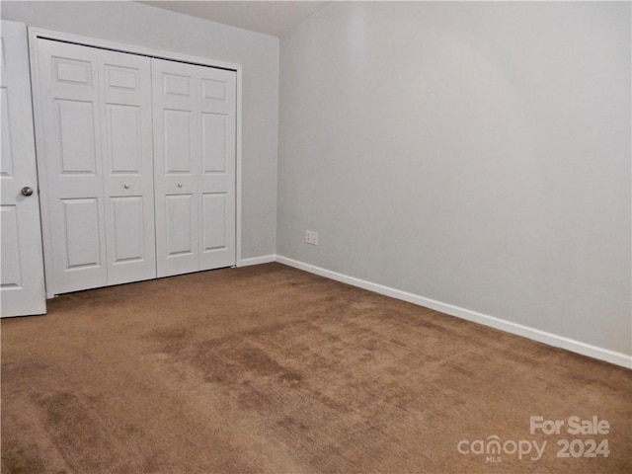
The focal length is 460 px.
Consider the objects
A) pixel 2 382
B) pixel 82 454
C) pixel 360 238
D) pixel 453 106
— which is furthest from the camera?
pixel 360 238

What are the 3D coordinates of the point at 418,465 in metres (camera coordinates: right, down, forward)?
(0.39, 0.87, 1.74)

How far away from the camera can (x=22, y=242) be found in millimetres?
3074

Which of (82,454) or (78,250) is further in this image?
(78,250)

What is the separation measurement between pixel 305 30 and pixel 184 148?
161 centimetres

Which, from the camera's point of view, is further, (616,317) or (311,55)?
(311,55)

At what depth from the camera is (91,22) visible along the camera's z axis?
3539mm

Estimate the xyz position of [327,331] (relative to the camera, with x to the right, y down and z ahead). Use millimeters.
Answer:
(75, 621, 3025)

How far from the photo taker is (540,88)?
2805 mm

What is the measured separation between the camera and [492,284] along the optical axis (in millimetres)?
3172

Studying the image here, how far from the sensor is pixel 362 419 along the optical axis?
2.03 metres

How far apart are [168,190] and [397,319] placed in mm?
2331

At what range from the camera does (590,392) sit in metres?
2.31

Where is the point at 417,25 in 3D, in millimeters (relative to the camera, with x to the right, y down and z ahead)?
(755, -1580, 3426)

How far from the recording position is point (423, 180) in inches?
138

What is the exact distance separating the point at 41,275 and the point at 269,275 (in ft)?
6.27

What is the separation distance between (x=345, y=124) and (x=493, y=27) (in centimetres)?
146

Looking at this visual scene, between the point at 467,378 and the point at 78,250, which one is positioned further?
the point at 78,250

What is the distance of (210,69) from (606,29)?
3.12 m

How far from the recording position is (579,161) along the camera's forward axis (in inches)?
106

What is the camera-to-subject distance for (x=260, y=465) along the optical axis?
172 cm

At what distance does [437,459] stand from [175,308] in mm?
2256

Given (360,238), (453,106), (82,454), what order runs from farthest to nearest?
(360,238), (453,106), (82,454)
